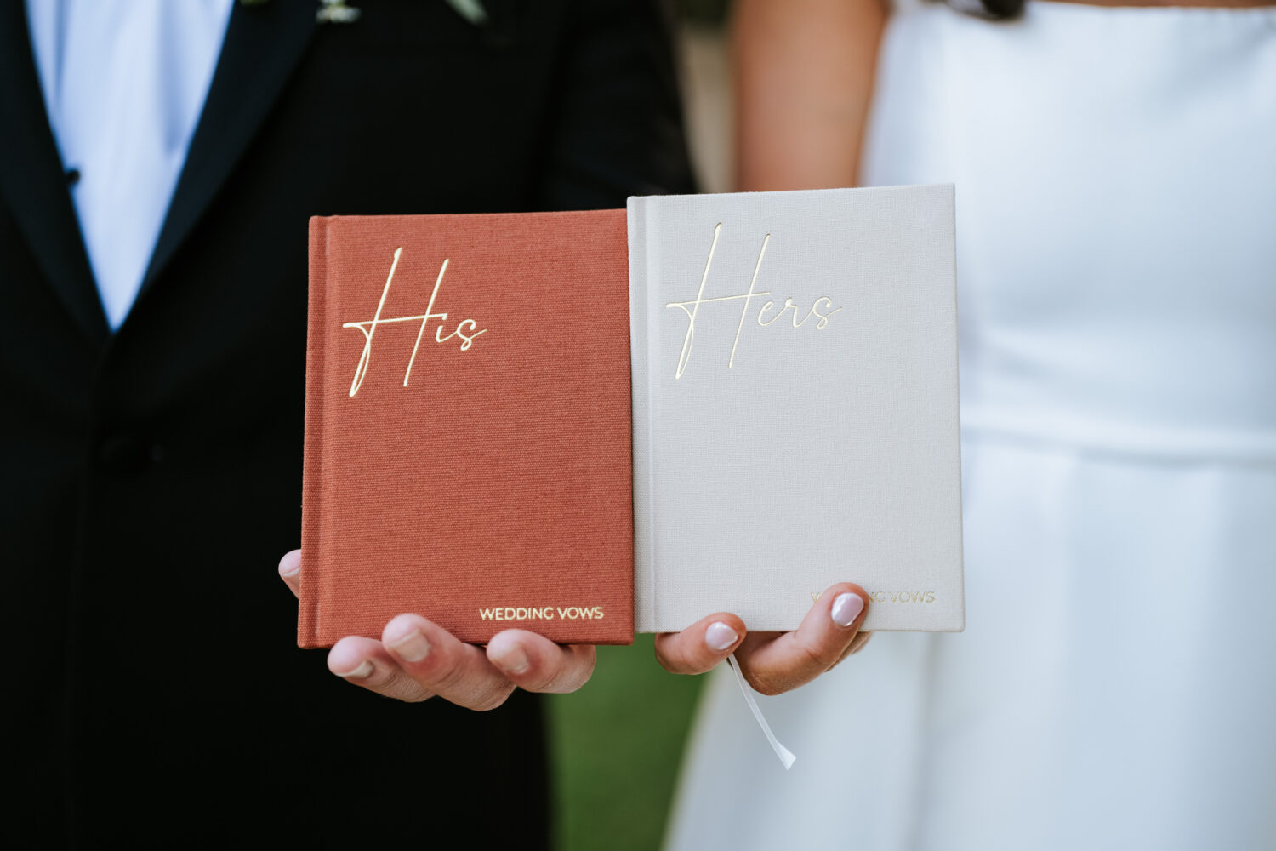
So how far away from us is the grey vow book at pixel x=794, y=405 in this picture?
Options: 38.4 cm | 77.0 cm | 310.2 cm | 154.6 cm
38.4 cm
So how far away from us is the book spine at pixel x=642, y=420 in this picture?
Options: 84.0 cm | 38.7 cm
38.7 cm
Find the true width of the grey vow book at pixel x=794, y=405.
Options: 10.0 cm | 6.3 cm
10.0 cm
